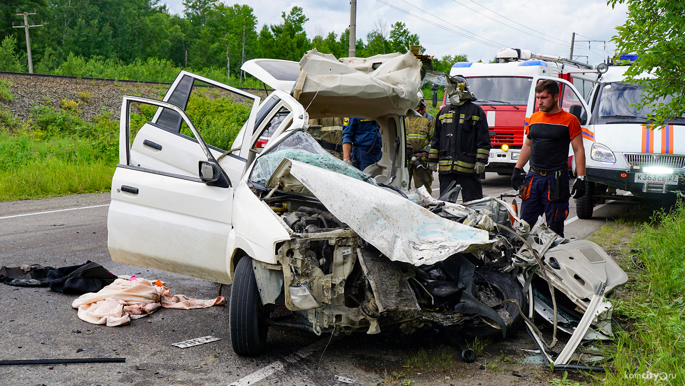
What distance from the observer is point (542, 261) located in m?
3.83

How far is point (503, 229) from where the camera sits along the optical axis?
163 inches

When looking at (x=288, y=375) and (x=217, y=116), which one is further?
(x=217, y=116)

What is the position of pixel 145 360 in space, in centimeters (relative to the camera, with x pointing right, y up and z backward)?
(-128, -108, -333)

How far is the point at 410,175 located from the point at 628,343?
4484mm

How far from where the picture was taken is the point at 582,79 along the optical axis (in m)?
13.7

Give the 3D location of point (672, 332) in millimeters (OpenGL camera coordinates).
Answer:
(2032, -857, -3172)

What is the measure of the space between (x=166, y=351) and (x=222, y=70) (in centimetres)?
4859

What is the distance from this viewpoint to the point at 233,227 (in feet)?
12.2

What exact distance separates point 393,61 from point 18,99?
813 inches

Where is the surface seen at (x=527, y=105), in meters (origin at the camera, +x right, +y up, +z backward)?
(3.89, 1.84, -10.84)

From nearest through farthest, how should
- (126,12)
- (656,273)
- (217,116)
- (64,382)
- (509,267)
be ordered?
(64,382)
(509,267)
(656,273)
(217,116)
(126,12)

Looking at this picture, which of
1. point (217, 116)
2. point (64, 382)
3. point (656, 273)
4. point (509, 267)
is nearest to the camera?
point (64, 382)

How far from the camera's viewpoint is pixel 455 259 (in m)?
3.49

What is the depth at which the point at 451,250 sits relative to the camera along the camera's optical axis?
3.09 m

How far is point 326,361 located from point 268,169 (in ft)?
4.64

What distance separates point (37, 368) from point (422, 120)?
19.4ft

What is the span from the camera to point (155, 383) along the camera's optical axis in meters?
3.01

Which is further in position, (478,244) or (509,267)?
(509,267)

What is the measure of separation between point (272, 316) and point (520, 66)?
9347 mm

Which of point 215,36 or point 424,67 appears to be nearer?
point 424,67

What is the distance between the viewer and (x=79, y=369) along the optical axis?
124 inches

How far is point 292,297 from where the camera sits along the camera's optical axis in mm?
3029
